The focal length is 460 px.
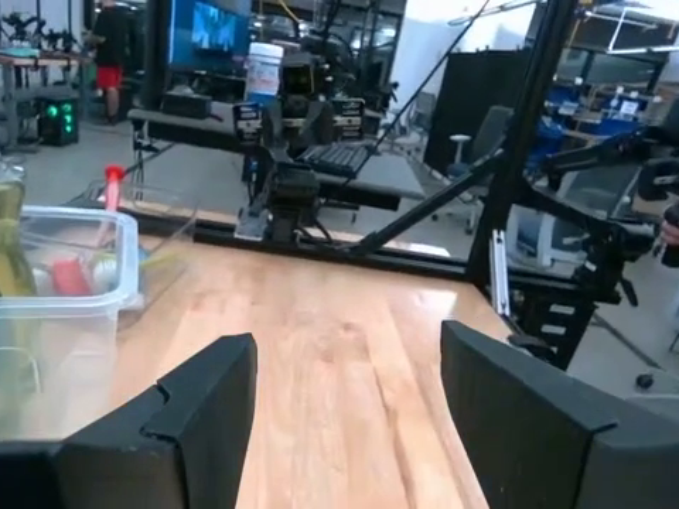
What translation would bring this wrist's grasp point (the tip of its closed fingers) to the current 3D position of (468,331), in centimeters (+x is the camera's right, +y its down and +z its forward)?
(2.7, -0.4, -1.0)

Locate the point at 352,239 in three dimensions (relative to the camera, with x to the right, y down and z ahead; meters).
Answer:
(0.024, -0.028, 0.892)

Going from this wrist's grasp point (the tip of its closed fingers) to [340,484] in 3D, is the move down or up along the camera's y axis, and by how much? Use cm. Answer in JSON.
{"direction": "down", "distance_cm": 16.6}

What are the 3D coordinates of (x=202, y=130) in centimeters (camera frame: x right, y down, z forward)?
(-34.9, -31.5, 114.2)

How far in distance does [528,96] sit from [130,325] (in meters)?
0.659

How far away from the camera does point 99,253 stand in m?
0.428

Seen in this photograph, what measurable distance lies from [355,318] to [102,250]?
34.1 cm

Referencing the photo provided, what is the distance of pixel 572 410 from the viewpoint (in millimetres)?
66

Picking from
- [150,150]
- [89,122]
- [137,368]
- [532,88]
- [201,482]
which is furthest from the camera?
[89,122]

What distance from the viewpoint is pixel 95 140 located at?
4.776m

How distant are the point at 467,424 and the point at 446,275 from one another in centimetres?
77.3

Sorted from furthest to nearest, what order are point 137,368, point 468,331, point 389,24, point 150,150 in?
point 389,24
point 150,150
point 137,368
point 468,331

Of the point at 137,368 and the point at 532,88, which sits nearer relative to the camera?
the point at 137,368

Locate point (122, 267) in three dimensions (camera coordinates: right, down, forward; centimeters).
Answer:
(-16.0, 1.0, 32.4)

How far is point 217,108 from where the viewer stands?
1.308m

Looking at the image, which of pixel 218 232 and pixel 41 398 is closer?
pixel 41 398

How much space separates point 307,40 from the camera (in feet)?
2.184

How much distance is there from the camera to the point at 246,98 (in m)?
1.463

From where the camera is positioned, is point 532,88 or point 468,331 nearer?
point 468,331

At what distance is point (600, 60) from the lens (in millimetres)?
4838

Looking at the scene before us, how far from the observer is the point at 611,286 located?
87.3cm

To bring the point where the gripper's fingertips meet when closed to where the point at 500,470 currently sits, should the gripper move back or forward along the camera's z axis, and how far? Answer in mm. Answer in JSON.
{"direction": "back", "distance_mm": 28}

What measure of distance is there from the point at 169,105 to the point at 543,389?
1252 mm

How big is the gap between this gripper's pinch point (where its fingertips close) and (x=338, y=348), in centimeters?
45.9

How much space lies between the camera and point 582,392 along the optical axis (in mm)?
72

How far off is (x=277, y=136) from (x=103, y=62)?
5503 mm

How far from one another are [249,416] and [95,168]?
4426 millimetres
